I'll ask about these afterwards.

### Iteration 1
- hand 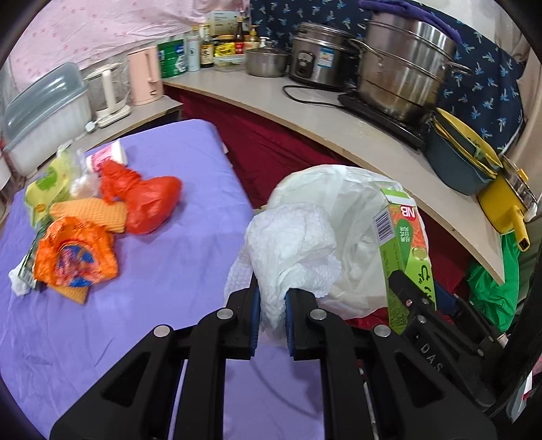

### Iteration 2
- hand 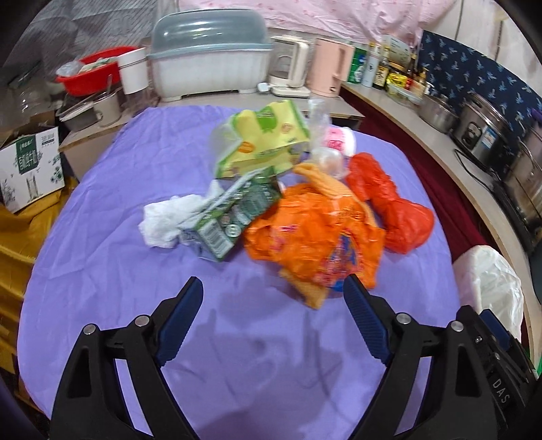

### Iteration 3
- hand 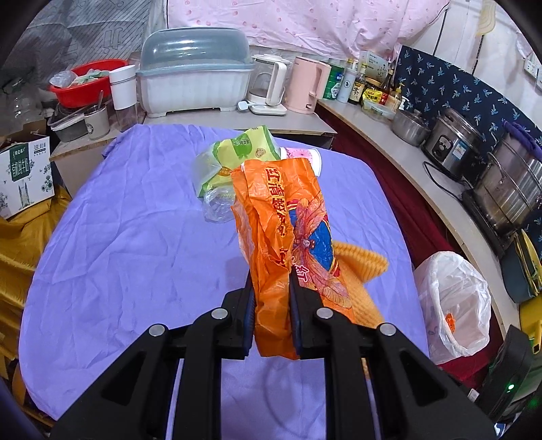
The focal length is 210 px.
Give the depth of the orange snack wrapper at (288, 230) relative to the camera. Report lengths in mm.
122 mm from the camera.
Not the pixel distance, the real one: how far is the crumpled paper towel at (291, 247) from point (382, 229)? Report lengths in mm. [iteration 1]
About 122 mm apart.
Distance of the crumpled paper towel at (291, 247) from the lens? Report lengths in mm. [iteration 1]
Roughly 117 mm from the viewpoint.
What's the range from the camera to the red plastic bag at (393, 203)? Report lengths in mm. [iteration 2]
It's roughly 245 mm from the lens.
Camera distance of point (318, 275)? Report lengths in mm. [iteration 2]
166 mm from the camera.
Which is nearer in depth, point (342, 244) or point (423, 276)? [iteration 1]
Point (423, 276) is closer.
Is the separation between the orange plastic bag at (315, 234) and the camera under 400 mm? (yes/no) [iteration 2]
yes
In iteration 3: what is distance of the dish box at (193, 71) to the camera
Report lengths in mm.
The depth is 482 mm.
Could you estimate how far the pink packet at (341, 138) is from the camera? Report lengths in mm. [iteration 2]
Its depth is about 333 mm.
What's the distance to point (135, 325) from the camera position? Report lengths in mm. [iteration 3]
Its depth is about 186 mm.
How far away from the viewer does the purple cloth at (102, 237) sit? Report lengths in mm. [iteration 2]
I'd estimate 204 mm.
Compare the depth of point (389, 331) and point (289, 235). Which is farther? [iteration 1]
Point (289, 235) is the more distant one.
